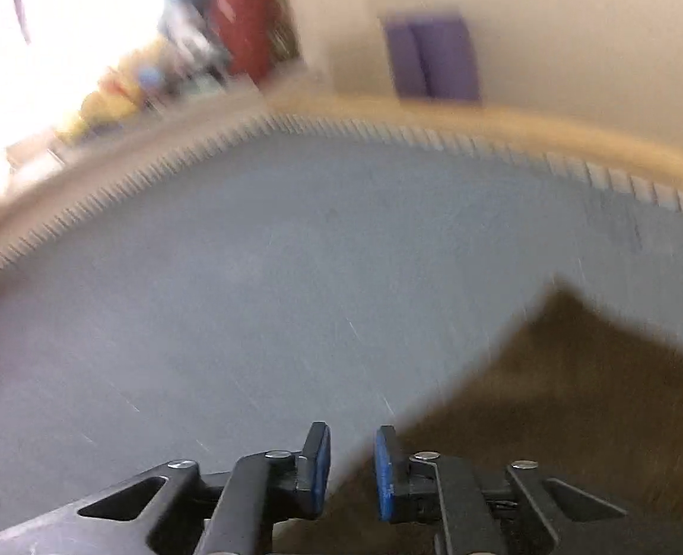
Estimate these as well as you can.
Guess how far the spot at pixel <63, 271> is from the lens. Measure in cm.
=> 67.5 cm
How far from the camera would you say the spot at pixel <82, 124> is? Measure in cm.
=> 106.2 cm
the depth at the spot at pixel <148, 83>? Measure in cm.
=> 111.0 cm
